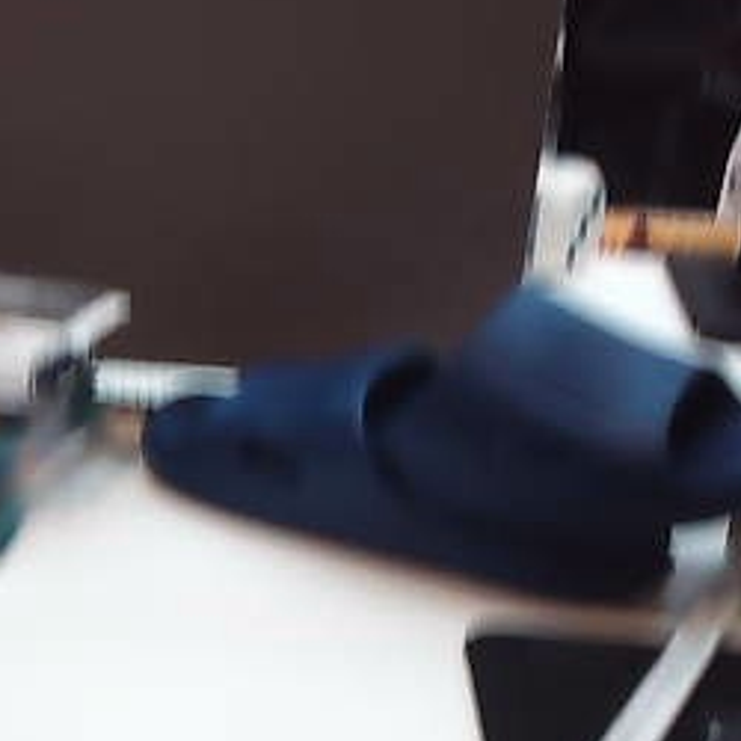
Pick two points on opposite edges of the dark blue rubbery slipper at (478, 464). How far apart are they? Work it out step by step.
Physical size ≈ 12.5 cm
Edge pixels: (453, 567), (523, 288)
Size in the image = sqrt((523 - 453)^2 + (567 - 288)^2) = 288 px
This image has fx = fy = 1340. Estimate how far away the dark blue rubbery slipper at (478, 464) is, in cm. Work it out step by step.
Depth = focal length * physical size / size in the image = 1340 * 12.5 / 288 = 58.2 cm
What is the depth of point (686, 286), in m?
1.108
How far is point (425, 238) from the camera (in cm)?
74.3
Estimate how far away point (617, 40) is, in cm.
294.9
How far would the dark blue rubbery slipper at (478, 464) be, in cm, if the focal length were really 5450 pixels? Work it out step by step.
Depth = focal length * physical size / size in the image = 5450 * 12.5 / 288 = 236.5 cm
